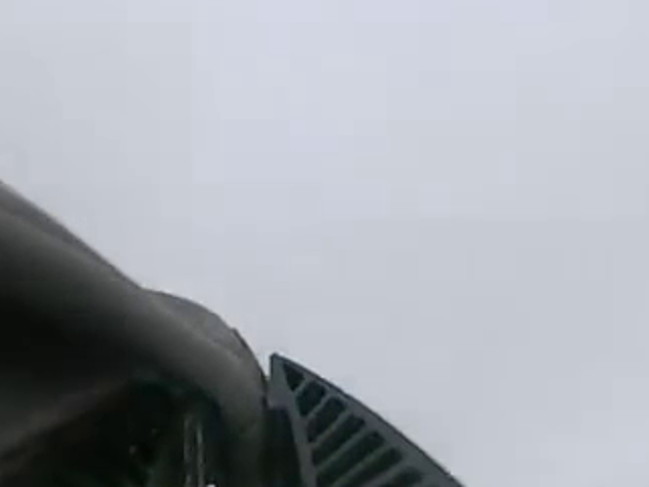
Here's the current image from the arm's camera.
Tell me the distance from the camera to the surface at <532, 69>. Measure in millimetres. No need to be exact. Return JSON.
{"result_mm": 523}
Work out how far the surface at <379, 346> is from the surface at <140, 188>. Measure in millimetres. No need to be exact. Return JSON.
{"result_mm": 182}
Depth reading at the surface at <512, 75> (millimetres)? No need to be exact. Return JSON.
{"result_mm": 526}
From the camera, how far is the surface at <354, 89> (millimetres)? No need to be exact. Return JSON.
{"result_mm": 542}
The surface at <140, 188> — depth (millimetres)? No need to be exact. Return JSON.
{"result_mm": 578}
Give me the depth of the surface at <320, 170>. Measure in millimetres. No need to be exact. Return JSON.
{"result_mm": 558}
